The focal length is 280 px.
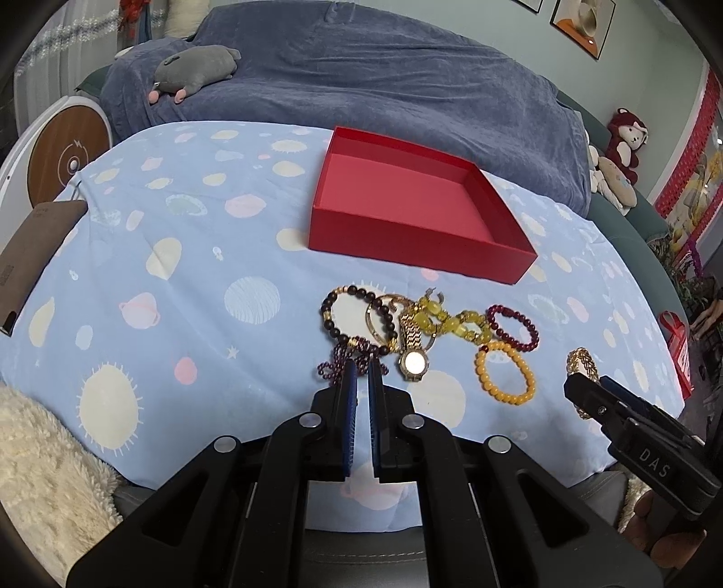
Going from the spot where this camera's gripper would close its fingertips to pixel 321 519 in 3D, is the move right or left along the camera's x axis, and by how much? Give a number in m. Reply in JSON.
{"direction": "left", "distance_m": 0.024}

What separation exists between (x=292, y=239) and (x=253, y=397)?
15.5 cm

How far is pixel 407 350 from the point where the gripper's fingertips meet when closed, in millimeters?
80

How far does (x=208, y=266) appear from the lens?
0.217 metres

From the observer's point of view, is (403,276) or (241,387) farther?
(403,276)

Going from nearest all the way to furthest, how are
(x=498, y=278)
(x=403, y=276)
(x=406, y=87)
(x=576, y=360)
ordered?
(x=576, y=360) < (x=403, y=276) < (x=498, y=278) < (x=406, y=87)

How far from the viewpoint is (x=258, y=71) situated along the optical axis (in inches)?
36.92

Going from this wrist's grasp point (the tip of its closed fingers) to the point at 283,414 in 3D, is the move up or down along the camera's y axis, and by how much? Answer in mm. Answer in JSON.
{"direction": "down", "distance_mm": 41}

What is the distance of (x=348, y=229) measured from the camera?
0.776 feet

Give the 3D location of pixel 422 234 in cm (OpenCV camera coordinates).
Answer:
(5.4, -5.3, 24.1)

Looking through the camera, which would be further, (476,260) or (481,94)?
(481,94)

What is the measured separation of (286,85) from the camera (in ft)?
2.937

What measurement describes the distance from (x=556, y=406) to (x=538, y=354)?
0.058m

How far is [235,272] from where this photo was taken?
0.221m

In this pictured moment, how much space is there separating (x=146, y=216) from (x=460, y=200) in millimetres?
435

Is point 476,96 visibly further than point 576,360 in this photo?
Yes

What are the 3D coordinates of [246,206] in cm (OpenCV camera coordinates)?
(-12.9, -9.8, 28.0)

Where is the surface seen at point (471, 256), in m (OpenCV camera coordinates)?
(0.109, -0.037, 0.261)

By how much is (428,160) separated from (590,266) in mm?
378

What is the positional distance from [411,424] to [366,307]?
15.8 centimetres

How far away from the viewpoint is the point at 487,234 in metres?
0.353

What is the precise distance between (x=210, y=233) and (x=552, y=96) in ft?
6.276

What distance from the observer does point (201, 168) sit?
31.7 cm

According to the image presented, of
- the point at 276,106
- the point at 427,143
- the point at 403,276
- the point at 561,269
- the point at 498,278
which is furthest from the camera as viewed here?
the point at 427,143

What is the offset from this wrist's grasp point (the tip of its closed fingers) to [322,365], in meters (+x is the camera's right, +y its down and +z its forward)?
(-0.027, 0.015, 0.056)

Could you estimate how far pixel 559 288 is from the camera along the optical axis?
1.057 feet

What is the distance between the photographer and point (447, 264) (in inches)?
10.61
